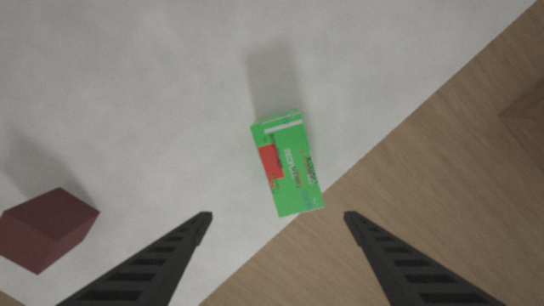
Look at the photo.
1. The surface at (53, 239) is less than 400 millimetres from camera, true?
yep
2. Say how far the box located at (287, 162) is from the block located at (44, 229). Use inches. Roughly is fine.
10
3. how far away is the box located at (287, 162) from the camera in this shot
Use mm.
184
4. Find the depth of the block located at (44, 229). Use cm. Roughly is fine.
21
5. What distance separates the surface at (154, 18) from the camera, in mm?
198
